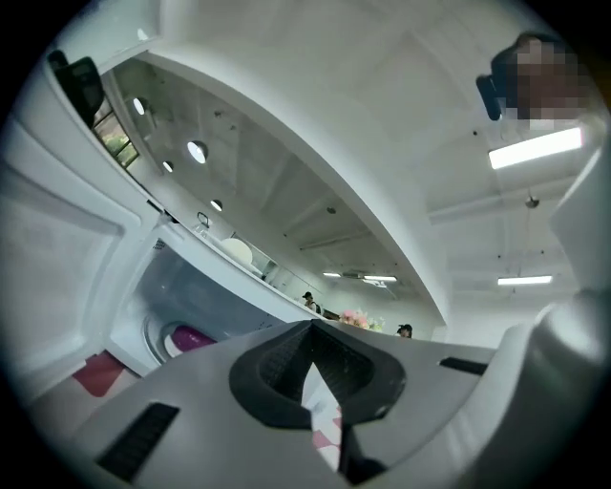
1. Identify the one closer to the camera: point (256, 257) or point (395, 162).
That would be point (395, 162).
2. Between point (204, 262) and point (348, 173), which is nearer the lens?
Closer: point (204, 262)
3. Let me know the depth of point (383, 136).
1.47 meters or so.
4. Is it point (313, 331) or point (401, 142) that's closer to the camera?
Closer: point (313, 331)
5. Can you estimate how far point (395, 162) is from point (383, 136)?
That's roughly 0.40 meters.
6. Determine the distance from point (348, 173) to point (256, 257).
Around 4.75 meters.
